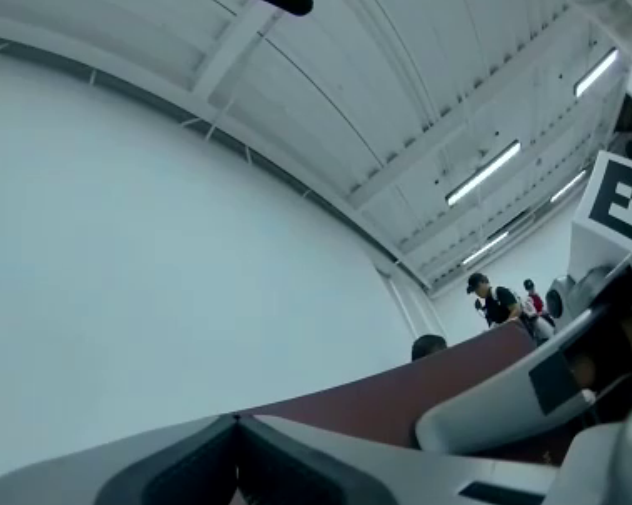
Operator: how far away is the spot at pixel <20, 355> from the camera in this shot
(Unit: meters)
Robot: About 0.193 metres.
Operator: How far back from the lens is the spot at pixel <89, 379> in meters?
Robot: About 0.272 metres.
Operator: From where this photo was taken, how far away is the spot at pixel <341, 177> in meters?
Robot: About 2.464 metres.
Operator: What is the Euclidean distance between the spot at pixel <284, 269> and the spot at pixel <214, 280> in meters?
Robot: About 0.440 metres.
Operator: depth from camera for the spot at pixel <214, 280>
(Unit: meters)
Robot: About 0.701 metres.
